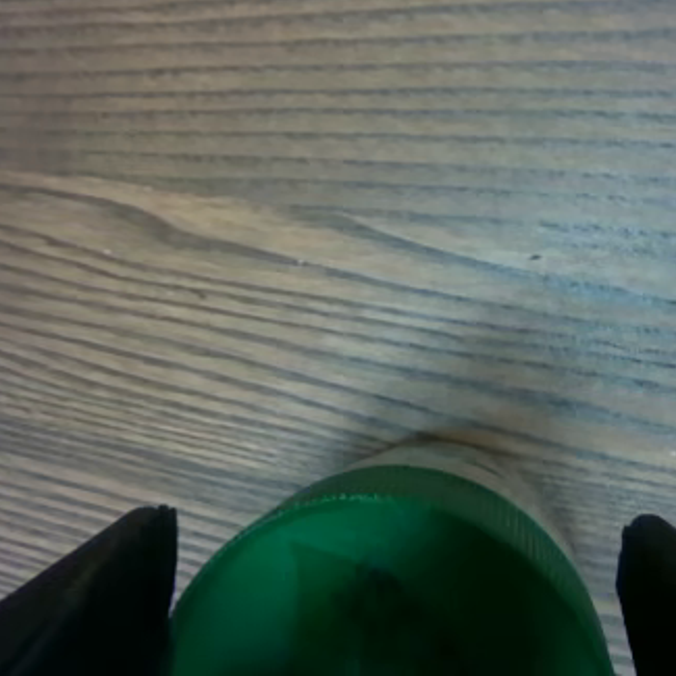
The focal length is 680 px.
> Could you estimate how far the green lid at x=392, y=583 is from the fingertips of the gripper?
Approximately 13 millimetres.
